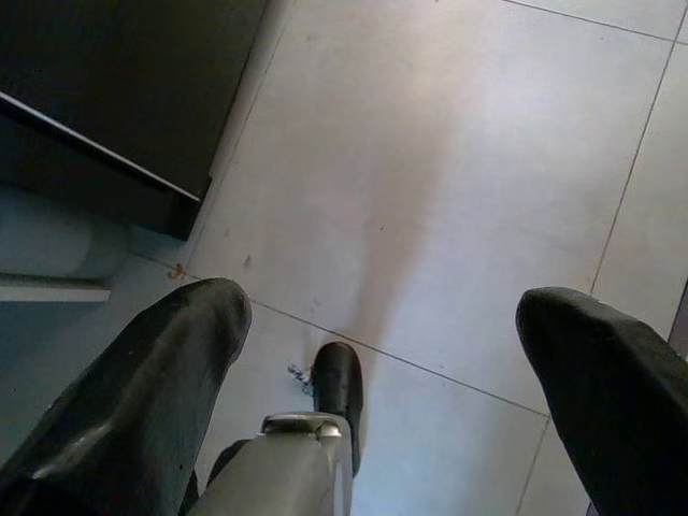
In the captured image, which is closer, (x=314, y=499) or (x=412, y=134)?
(x=314, y=499)

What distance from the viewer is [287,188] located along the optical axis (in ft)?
2.181

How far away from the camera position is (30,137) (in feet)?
1.233

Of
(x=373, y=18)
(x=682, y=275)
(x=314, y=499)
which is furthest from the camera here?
(x=373, y=18)

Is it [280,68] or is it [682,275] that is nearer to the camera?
[682,275]

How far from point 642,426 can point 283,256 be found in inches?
24.01

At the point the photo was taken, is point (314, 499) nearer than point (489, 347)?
Yes

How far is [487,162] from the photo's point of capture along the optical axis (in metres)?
0.633

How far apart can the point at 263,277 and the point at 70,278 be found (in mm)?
272

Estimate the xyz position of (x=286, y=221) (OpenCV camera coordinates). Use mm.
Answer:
(-91, -45, 660)

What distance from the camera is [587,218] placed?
2.009 ft

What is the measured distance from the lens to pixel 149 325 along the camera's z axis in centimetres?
7.2

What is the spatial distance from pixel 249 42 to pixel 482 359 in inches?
22.58

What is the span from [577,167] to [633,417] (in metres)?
0.643

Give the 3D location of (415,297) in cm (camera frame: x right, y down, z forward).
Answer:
(10.1, 6.6, 62.9)

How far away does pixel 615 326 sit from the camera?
0.239 feet

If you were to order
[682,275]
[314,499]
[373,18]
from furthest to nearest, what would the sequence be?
[373,18] → [682,275] → [314,499]

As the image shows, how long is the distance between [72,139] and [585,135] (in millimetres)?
641

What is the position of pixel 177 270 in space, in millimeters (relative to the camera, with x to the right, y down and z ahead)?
(-264, 29, 675)

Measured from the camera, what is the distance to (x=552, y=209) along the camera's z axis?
2.029 feet

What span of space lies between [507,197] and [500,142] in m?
0.082

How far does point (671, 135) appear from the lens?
0.611 meters

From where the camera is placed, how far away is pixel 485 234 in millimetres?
625
